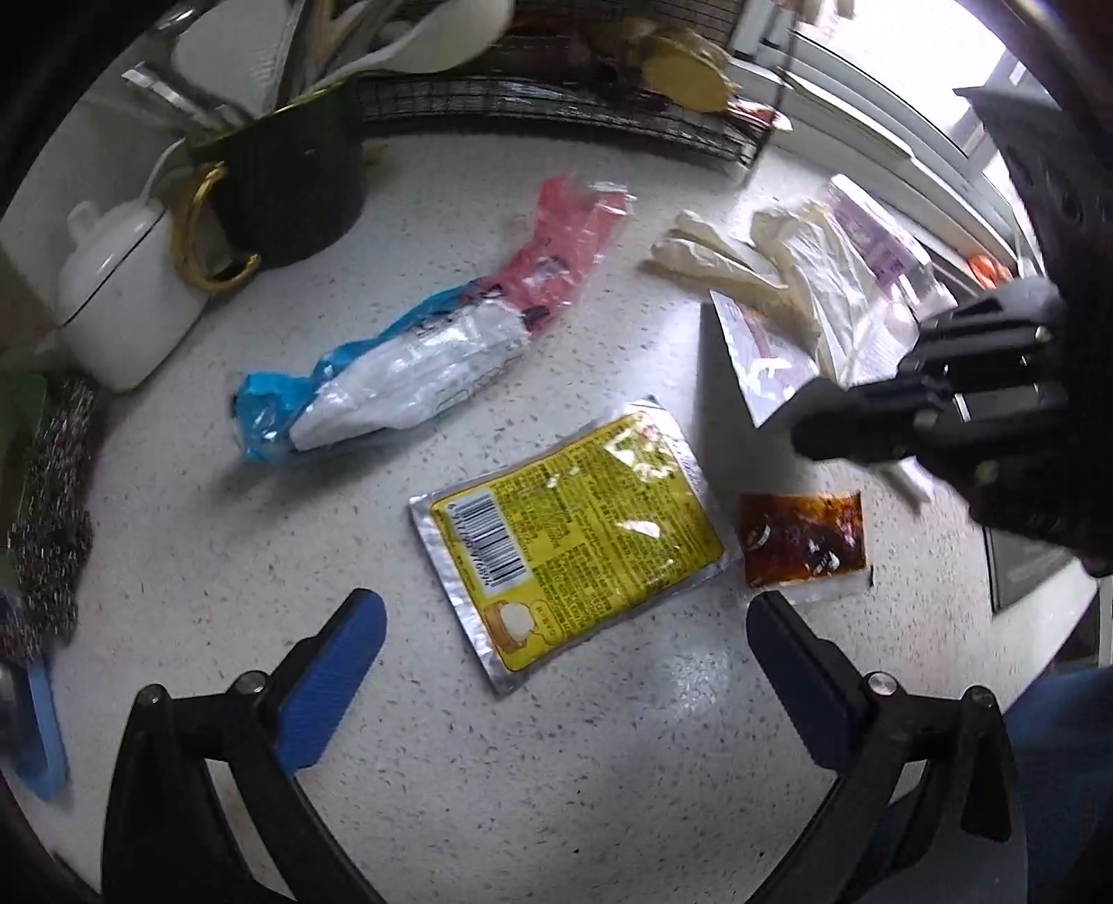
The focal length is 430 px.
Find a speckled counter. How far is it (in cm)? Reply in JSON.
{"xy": [487, 765], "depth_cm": 11.6}
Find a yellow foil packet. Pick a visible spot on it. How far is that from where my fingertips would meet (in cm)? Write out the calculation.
Where the fingertips would meet: at (562, 577), depth ≈ 13.1 cm
Yellow foil packet: at (571, 536), depth ≈ 14.5 cm
Forward = object depth − fingertip depth = 14.5 − 13.1 = 1.4 cm
Right of the fingertips ≈ 0.3 cm
Down from the fingertips ≈ -1.1 cm
Straight-line distance = √(forward² + right² + down²) = √(1.4² + 0.3² + (-1.1)²) = 1.8 cm
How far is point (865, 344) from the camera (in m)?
0.205
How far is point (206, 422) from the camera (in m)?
0.139
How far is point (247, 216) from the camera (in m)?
0.137
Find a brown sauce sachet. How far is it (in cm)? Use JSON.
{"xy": [801, 546], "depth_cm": 15.8}
